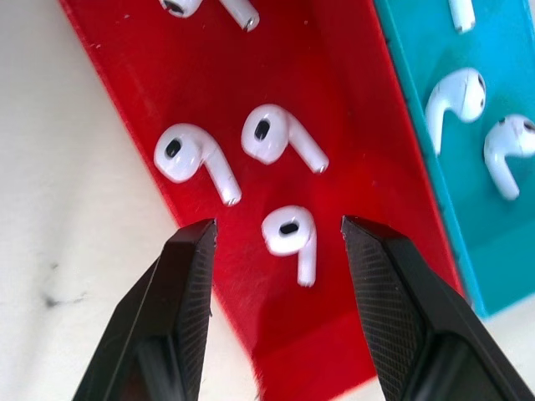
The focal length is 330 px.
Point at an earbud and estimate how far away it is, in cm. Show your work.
Location: (185, 146)
Opposite edges: (158, 142), (233, 175)
Size in pixels = √((233 - 158)² + (175 - 142)²) = 82 px
Real size ≈ 2.9 cm
Distance = focal length · real size / size in pixels = 330 · 2.9 / 82 = 11.7 cm
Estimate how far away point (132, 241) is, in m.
0.13
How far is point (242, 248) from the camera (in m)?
0.13
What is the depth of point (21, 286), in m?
0.13
